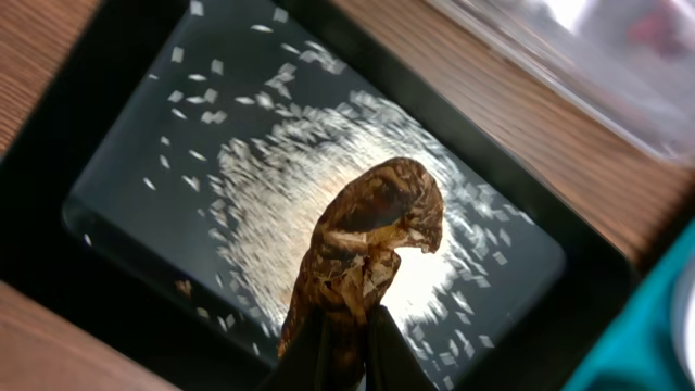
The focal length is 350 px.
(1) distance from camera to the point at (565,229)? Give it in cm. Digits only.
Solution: 19.0
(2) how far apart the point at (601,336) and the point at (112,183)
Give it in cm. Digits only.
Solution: 26.4
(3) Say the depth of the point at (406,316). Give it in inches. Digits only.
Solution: 8.2
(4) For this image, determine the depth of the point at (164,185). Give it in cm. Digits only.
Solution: 19.0
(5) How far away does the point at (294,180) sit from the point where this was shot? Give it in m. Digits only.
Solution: 0.189
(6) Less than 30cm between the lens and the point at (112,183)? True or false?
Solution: true
